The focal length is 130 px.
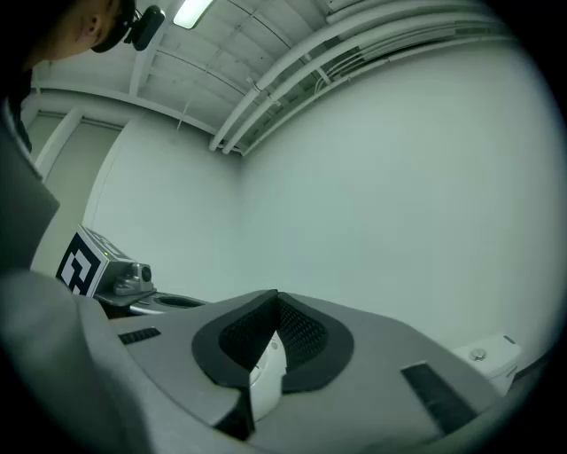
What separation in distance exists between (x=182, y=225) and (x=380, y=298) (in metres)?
1.43

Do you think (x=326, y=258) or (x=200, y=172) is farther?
(x=200, y=172)

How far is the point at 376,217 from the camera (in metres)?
0.56

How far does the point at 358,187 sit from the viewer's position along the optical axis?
0.64m

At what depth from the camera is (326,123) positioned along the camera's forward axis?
0.82m

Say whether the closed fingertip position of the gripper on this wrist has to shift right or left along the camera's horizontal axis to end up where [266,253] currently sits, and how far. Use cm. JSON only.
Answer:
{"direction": "left", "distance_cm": 13.6}

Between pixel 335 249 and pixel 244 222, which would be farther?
pixel 244 222

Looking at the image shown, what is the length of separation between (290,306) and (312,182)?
86.2 cm

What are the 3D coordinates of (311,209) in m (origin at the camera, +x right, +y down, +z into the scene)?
(0.176, -0.105, 0.835)

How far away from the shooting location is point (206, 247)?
1100mm

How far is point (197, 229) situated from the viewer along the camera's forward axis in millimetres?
1076

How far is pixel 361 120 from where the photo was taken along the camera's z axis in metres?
0.64

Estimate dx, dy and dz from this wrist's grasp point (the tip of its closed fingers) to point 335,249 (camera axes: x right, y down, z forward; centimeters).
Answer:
(28.6, 7.4, 58.5)

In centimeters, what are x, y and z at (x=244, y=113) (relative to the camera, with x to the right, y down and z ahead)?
(-45.1, -128.0, 123.0)

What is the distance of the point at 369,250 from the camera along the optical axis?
56.7 centimetres

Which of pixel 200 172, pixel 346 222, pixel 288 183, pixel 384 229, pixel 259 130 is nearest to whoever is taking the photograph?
pixel 384 229

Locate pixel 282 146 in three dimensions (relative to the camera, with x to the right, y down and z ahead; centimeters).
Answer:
(-1.4, -73.2, 112.8)

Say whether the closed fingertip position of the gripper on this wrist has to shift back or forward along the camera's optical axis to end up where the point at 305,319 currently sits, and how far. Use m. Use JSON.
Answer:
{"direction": "back", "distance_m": 0.033}

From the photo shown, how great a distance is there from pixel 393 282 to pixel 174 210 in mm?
1543

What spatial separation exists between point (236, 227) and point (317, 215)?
0.92 meters

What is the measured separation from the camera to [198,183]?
117.4 cm

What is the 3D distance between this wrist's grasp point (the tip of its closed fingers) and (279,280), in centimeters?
90.2

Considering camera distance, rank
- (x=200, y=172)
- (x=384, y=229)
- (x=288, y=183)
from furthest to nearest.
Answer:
1. (x=200, y=172)
2. (x=288, y=183)
3. (x=384, y=229)

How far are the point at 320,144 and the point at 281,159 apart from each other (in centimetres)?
38.9

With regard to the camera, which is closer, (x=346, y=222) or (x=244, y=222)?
(x=346, y=222)

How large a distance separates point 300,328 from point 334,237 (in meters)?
0.68

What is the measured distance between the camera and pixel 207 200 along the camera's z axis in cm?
121.1
